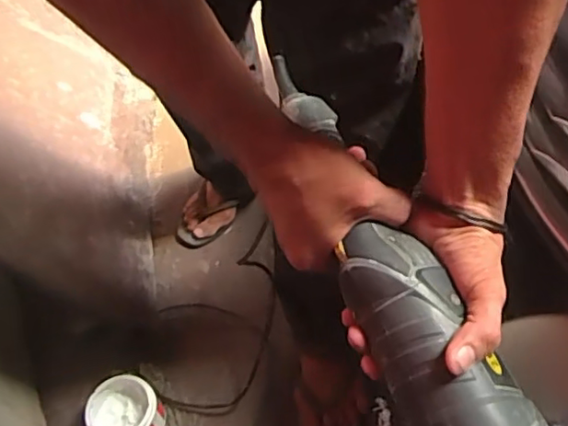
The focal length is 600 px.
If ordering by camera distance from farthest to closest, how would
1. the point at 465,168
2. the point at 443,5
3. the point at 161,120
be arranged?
the point at 161,120 > the point at 465,168 > the point at 443,5

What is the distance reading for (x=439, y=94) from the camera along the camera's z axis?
393 mm

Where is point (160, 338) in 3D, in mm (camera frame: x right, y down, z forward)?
(-208, 215, 1035)

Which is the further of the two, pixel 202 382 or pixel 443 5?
pixel 202 382

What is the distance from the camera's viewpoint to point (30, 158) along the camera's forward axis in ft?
3.37

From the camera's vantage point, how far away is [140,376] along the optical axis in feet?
3.22

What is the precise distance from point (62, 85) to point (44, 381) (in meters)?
0.57

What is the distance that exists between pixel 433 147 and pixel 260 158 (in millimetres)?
119

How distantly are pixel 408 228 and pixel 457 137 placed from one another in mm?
74

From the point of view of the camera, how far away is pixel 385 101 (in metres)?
0.61

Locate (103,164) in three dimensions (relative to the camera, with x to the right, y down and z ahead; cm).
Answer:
(-34.3, -9.2, 119.7)

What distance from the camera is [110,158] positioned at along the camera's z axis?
1221mm

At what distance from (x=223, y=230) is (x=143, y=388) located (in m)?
0.35

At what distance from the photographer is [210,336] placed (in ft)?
3.43

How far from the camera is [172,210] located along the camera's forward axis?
49.88 inches

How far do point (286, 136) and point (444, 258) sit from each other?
0.14m

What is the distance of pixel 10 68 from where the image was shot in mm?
1101

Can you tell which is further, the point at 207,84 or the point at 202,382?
the point at 202,382

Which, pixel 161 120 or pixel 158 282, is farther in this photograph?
pixel 161 120

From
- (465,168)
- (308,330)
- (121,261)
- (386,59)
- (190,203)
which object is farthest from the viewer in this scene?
(190,203)

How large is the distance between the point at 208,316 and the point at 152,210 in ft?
0.93

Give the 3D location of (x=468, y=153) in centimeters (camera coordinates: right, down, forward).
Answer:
(12.1, -3.9, 39.1)

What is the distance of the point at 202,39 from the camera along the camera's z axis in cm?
37.1
